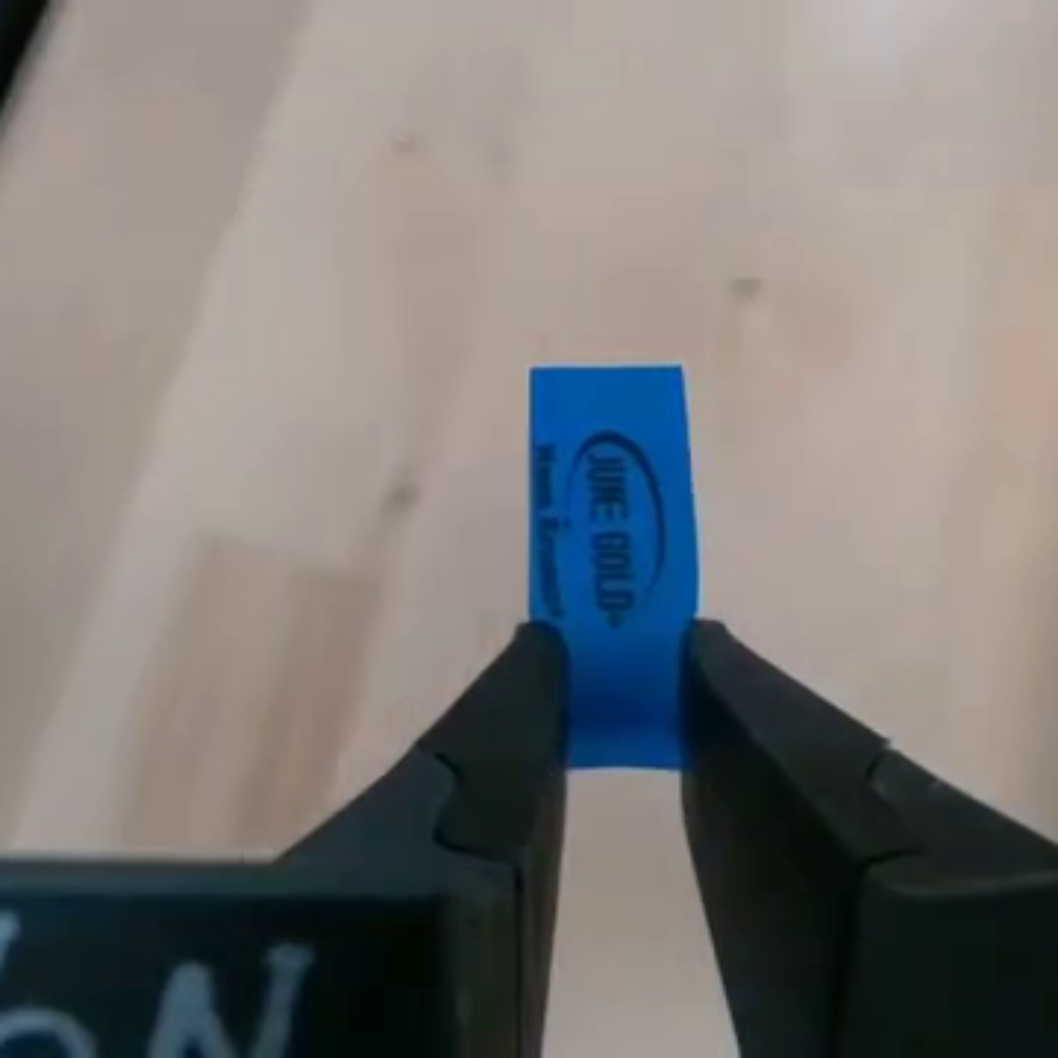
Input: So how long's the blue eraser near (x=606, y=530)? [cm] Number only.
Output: 4.8
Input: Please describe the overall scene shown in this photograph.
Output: A black two-jawed gripper holds a blue rectangular block printed with the words "JUNE GOLD" in dark lettering. Behind it is a pale wooden surface with visible grain and a few small knots. Part of a dark panel with light-coloured lettering appears in the lower left corner.
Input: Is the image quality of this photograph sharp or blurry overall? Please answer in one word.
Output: Blurry
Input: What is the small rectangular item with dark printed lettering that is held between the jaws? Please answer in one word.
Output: Eraser
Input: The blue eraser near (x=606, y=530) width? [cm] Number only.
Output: 1.9
